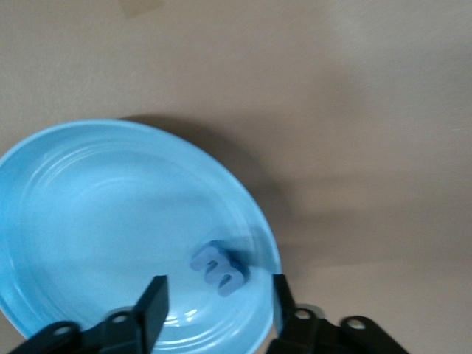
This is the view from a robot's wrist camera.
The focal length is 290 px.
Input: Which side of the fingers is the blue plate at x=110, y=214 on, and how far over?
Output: 7.5 cm left, more or less.
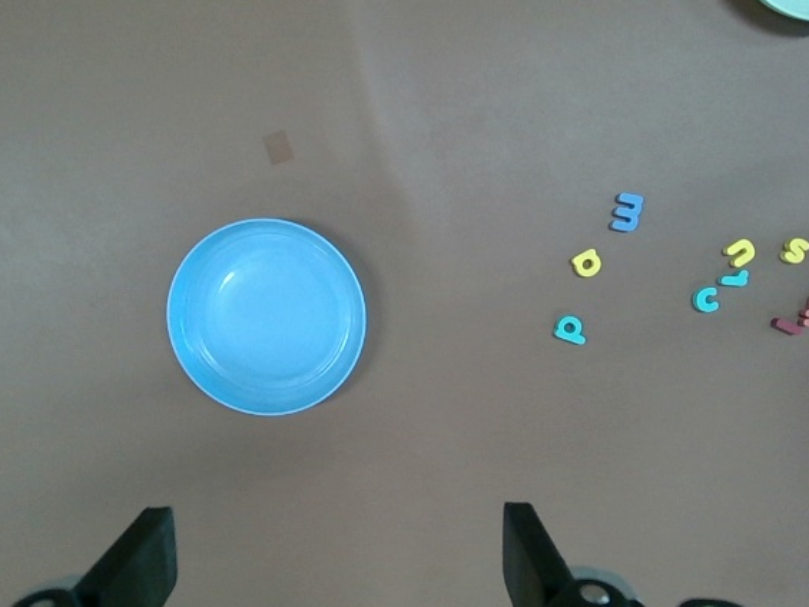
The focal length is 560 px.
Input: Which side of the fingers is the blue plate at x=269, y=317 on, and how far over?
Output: 10.0 cm left, more or less.
